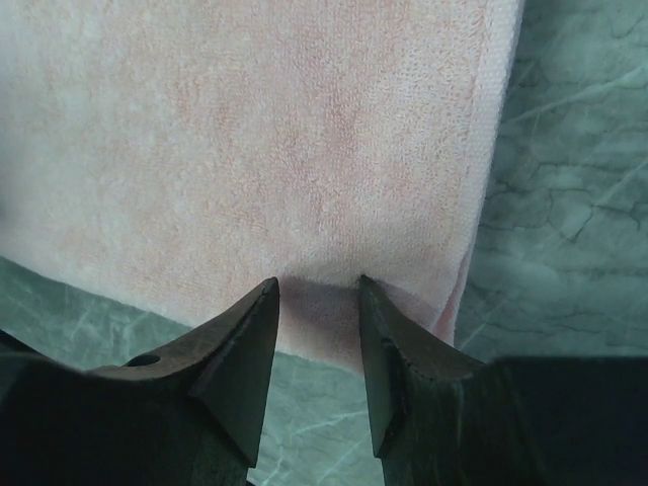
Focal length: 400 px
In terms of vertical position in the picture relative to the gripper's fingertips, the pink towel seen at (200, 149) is further up.
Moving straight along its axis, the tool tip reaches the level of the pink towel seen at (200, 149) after 0.055 m.
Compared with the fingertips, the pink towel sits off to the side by 0.051 m to the left.
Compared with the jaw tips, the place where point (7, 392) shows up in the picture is lower.
